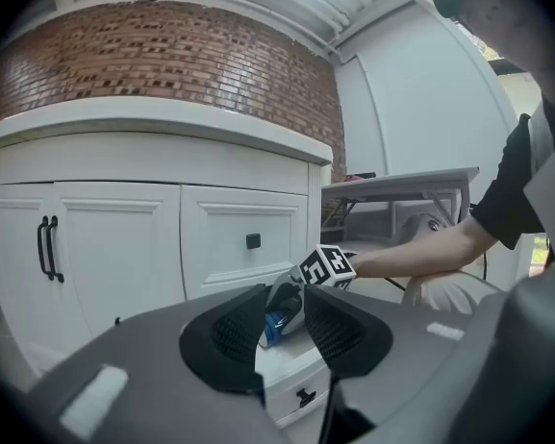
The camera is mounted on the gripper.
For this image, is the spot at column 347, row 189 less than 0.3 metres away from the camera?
No
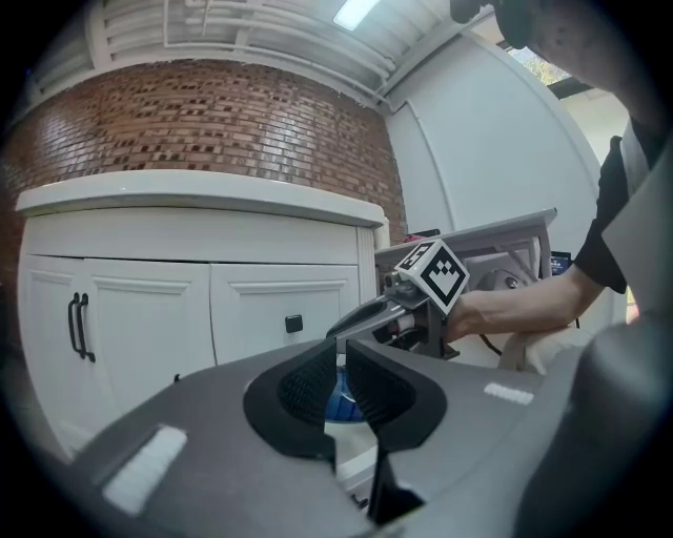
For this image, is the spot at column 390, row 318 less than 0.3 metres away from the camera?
Yes
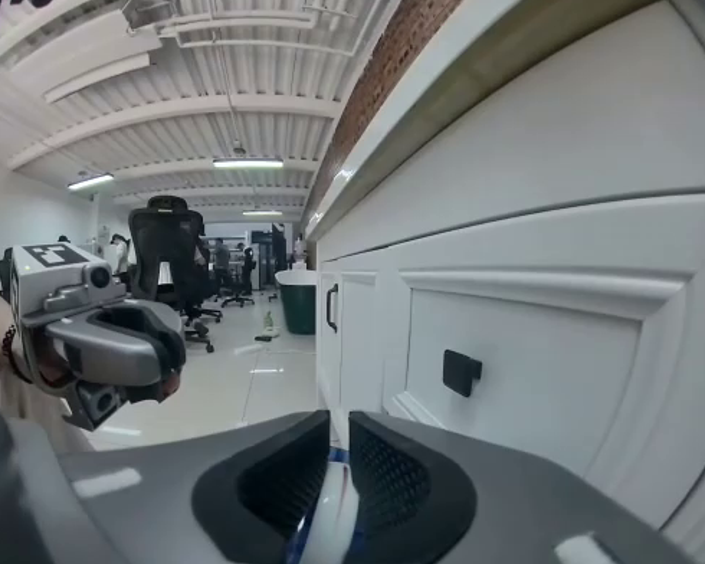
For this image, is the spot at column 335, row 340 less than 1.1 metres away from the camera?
Yes
